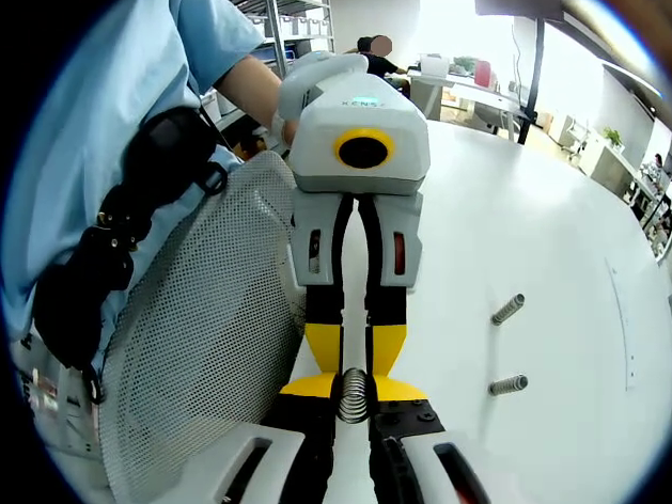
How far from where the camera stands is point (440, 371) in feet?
0.64

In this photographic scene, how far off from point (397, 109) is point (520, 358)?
0.930 feet

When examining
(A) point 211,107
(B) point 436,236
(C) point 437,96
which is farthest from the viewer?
(C) point 437,96

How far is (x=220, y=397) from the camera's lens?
183 mm

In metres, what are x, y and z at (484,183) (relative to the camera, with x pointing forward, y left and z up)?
(0.372, -0.297, 0.146)

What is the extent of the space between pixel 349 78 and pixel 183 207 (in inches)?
6.72

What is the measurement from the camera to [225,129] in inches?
49.73

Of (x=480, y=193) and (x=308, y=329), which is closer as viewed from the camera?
(x=308, y=329)

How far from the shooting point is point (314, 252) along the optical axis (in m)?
0.13

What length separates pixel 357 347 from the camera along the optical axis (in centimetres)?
22.5

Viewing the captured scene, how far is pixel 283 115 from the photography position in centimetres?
10.9

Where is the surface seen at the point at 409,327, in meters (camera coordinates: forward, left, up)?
(0.230, -0.081, -0.083)

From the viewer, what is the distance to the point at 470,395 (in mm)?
170

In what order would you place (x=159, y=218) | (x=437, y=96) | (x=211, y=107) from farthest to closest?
(x=437, y=96) > (x=211, y=107) > (x=159, y=218)

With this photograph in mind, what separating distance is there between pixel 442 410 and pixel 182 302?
0.921 ft

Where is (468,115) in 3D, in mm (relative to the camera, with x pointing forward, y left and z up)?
(2214, -1701, 1847)

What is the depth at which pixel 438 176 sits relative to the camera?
0.39 m

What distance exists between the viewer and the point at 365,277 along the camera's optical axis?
277 millimetres

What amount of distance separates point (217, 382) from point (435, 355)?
0.24 m

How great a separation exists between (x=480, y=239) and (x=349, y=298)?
0.21 metres

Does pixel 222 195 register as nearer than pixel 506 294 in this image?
Yes

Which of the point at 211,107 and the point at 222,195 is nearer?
the point at 222,195

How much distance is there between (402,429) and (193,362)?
211 mm
